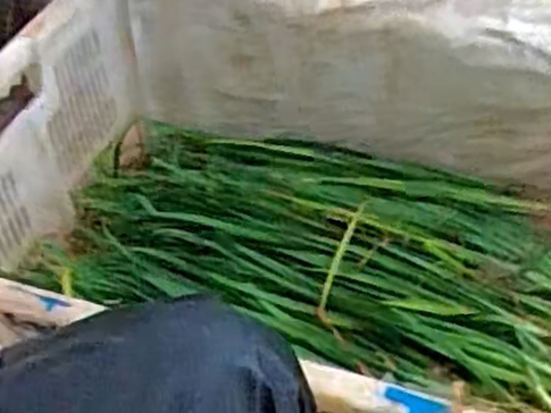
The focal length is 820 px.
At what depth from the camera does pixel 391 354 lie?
668 mm

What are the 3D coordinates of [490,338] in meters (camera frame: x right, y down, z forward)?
(0.180, 0.111, 0.671)

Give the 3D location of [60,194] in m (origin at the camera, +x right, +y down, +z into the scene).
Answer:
(-0.234, -0.013, 0.914)

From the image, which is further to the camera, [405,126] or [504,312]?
[405,126]

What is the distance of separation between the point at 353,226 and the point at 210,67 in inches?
11.88

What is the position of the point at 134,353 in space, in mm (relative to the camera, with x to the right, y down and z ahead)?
(-72, 76, 428)

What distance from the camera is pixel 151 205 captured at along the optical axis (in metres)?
0.843

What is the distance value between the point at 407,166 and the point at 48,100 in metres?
0.397

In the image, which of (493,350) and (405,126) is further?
(405,126)

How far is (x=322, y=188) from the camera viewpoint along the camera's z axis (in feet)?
2.802

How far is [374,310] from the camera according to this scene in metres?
0.704

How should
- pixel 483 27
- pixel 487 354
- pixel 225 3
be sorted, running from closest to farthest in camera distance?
pixel 487 354
pixel 483 27
pixel 225 3

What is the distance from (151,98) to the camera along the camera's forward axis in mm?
1012

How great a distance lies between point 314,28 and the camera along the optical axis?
88.6 cm

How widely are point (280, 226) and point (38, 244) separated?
265 millimetres

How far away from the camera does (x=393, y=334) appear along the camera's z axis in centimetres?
68.4

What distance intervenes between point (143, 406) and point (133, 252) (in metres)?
0.398

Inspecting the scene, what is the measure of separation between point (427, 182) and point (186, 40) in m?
0.320

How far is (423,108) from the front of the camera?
917 mm

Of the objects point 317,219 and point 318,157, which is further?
point 318,157

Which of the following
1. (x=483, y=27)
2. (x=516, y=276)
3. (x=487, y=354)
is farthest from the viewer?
(x=483, y=27)

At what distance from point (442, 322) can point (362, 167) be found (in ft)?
0.879

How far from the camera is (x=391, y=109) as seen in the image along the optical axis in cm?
93.1
